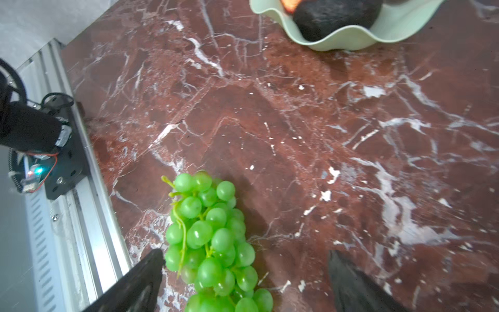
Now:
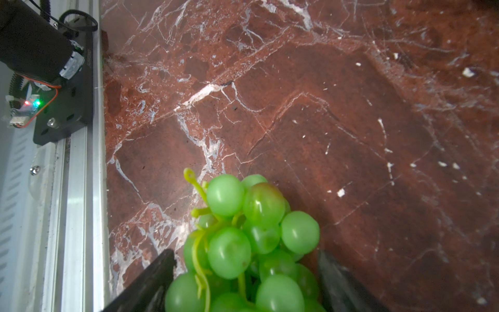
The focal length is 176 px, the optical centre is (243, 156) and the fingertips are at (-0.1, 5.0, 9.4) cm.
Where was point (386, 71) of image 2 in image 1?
[265, 94]
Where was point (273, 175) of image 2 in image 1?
[216, 169]
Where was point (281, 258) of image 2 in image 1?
[219, 204]
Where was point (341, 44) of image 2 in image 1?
[241, 82]
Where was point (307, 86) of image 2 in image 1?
[226, 112]
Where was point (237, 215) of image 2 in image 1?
[193, 191]
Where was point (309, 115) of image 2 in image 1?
[230, 129]
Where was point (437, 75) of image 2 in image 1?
[288, 91]
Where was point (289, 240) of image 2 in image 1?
[220, 195]
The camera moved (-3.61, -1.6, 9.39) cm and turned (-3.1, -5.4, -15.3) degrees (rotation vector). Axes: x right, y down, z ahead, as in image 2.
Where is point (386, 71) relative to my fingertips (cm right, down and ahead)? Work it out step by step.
In image 1: (265, 94)
Lens distortion: small
With the camera's turn undone = (265, 94) rotated by (3.1, 5.4, 15.3) degrees = (300, 92)
Parallax in x = 300 − 386 = -86 px
Pixels from centre = 300 − 243 = 57 px
Depth = (focal length × move right − pixels from centre × move ahead) ÷ parallax = (176 × (-3.61) − 57 × 9.39) ÷ (-86) = (-635.36 − 535.23) ÷ (-86) = -1170.59 ÷ (-86) = 13.6 cm
Right of the camera ≈ 11.1 cm
Down from the camera ≈ -6.2 cm
Offset = (right, down, depth) − fingertips = (11.1, -6.2, 13.6) − (-0.1, 5.0, 9.4) = (11.2, -11.2, 4.2) cm
Between the fingers? no
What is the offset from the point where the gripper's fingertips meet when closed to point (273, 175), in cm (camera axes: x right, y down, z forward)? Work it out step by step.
In image 1: (216, 169)
Lens distortion: small
With the camera's turn undone = (216, 169) rotated by (3.1, 5.4, 15.3) degrees = (231, 154)
Parallax in x = 231 − 273 = -42 px
Pixels from centre = 231 − 243 = -12 px
Depth = (focal length × move right − pixels from centre × move ahead) ÷ parallax = (176 × (-3.61) − (-12) × 9.39) ÷ (-42) = (-635.36 − (-112.68)) ÷ (-42) = -522.68 ÷ (-42) = 12.4 cm
Right of the camera = (x − centre x) × depth ÷ focal length = (273 − 243) × 12.4 ÷ 176 = 2.1 cm
Down from the camera = (y − centre y) × depth ÷ focal length = (175 − 156) × 12.4 ÷ 176 = 1.3 cm
Offset = (right, down, depth) − fingertips = (2.1, 1.3, 12.4) − (-0.1, 5.0, 9.4) = (2.2, -3.7, 3.0) cm
Between the fingers? no
